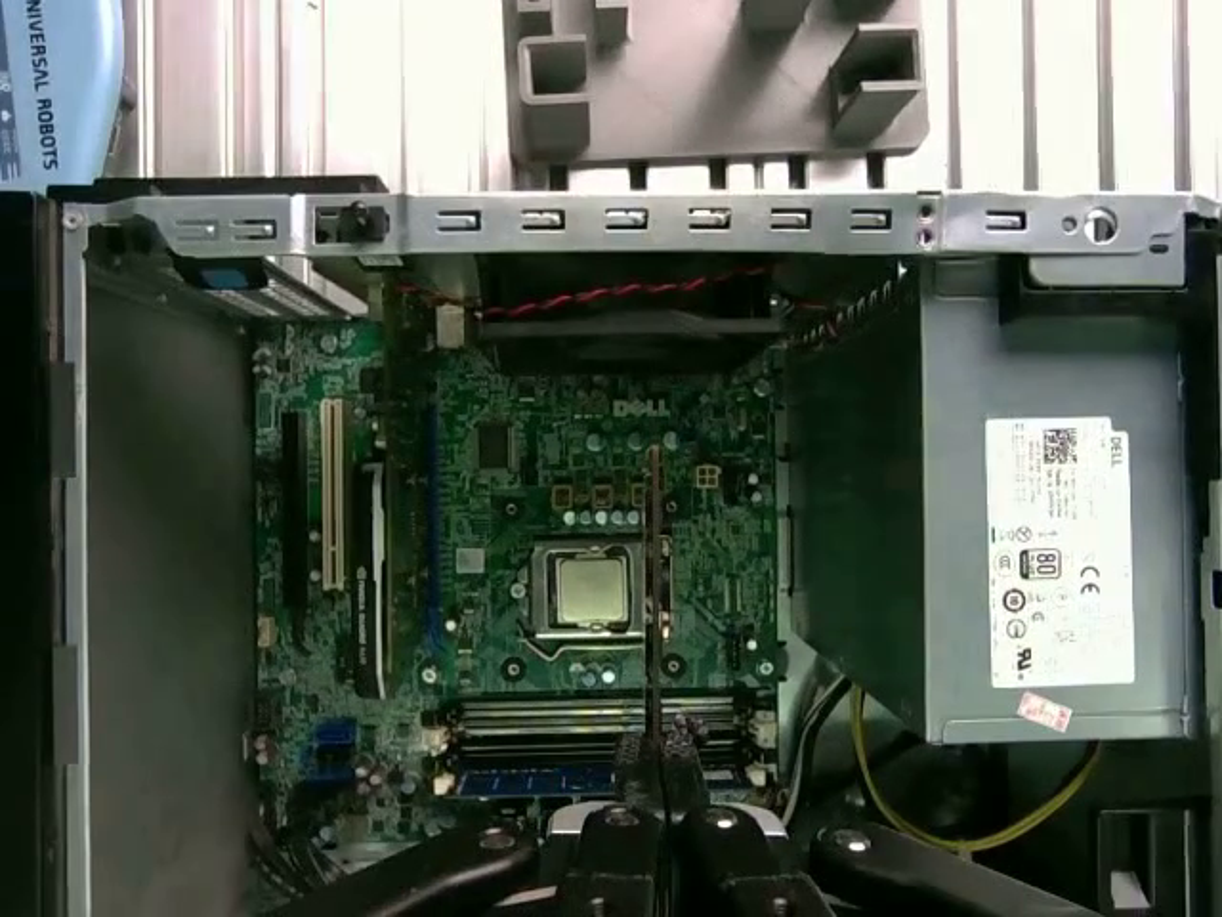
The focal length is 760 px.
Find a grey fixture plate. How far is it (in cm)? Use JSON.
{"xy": [709, 77], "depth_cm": 37.0}
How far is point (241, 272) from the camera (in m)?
0.223
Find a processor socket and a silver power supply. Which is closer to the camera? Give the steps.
Processor socket: pixel (587, 587), depth ≈ 35.1 cm
Silver power supply: pixel (991, 497), depth ≈ 21.7 cm
Depths: 21.7 < 35.1
Answer: silver power supply
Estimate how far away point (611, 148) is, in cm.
36.8
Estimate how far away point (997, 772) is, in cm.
36.2
